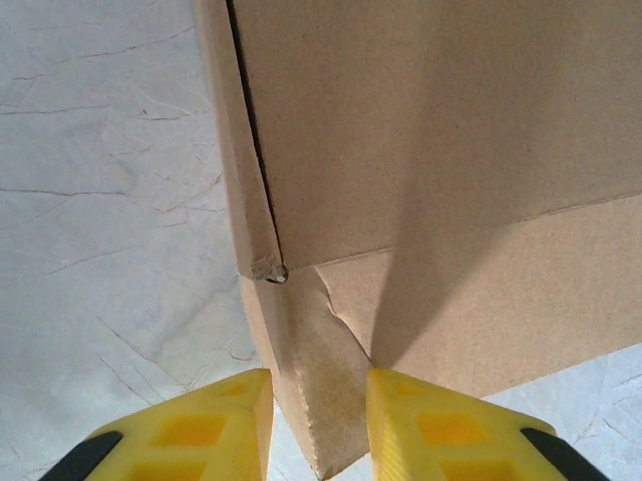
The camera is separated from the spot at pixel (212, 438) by 6.9 cm.
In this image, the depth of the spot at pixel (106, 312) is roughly 11.8 cm.
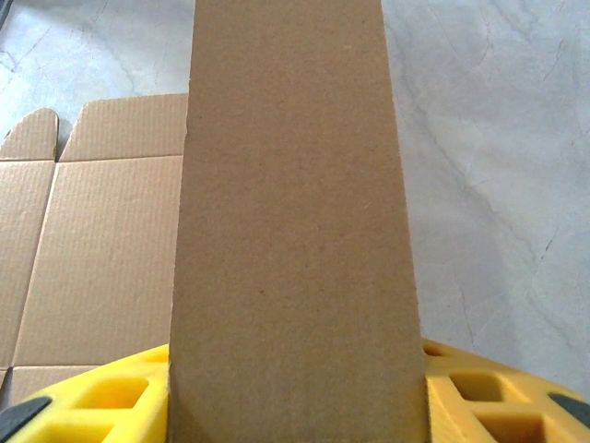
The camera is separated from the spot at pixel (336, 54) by 8.8 cm.
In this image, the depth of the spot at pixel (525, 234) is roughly 25.6 cm.
